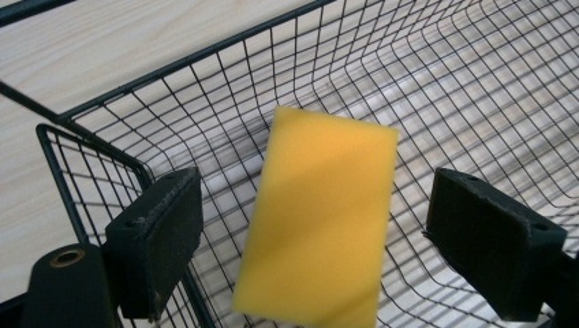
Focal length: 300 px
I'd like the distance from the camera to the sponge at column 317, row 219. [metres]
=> About 0.148 m
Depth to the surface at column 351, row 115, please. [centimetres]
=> About 19.7 cm
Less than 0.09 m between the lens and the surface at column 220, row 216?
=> No
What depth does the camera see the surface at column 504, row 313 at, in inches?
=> About 2.6 in
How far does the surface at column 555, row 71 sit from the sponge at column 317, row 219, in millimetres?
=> About 206 mm
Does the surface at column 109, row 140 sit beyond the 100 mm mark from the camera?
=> Yes
